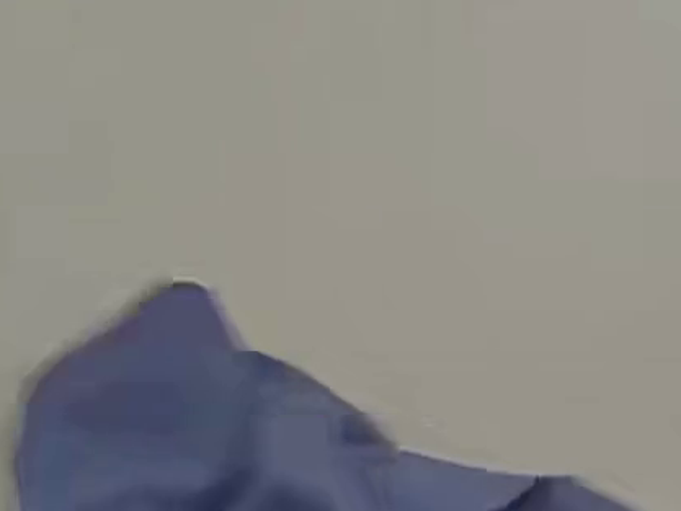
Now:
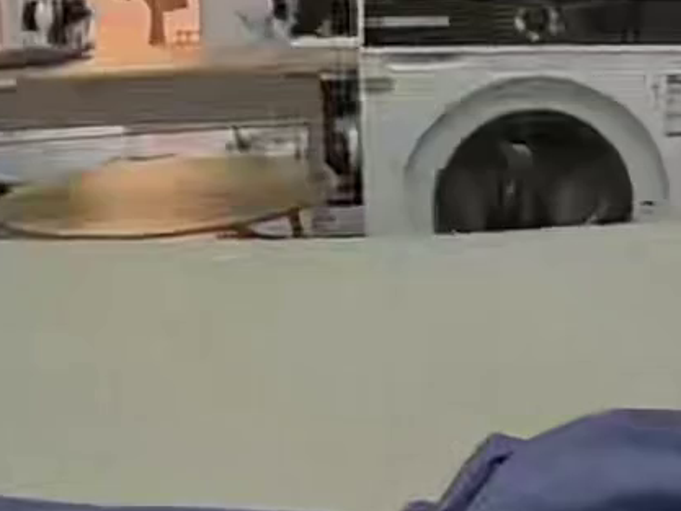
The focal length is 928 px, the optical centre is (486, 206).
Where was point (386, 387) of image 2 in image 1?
[599, 205]
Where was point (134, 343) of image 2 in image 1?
[246, 92]
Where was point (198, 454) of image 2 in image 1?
[289, 317]
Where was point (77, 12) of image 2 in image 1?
out of view
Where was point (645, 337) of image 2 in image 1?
out of view
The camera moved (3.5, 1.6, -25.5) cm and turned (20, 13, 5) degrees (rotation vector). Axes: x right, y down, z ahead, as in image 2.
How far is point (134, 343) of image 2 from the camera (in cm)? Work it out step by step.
Same point in image 1: (246, 92)
Lens distortion: too large to triangulate
Depth by eye ~ 74.3 cm
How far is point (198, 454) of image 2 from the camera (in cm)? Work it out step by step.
Same point in image 1: (289, 317)
Lens distortion: too large to triangulate
Depth by eye ~ 55.9 cm
